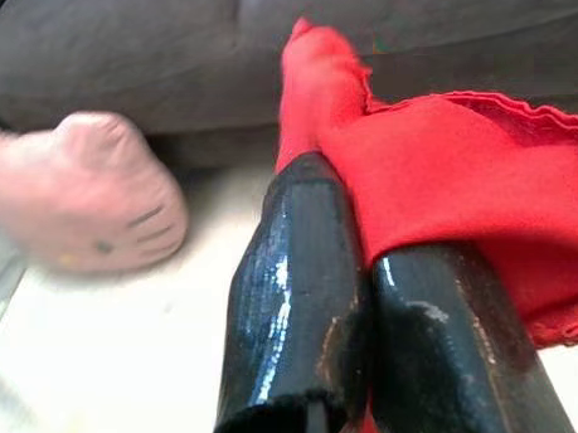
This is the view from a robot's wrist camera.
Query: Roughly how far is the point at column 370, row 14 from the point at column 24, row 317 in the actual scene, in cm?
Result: around 84.3 cm
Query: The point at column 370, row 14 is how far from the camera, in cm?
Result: around 56.9 cm
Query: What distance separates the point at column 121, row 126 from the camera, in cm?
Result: around 76.4 cm
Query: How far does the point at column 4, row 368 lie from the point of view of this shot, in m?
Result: around 0.938 m
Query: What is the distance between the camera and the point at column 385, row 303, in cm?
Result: around 5.8 cm
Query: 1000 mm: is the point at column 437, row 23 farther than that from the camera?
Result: nope
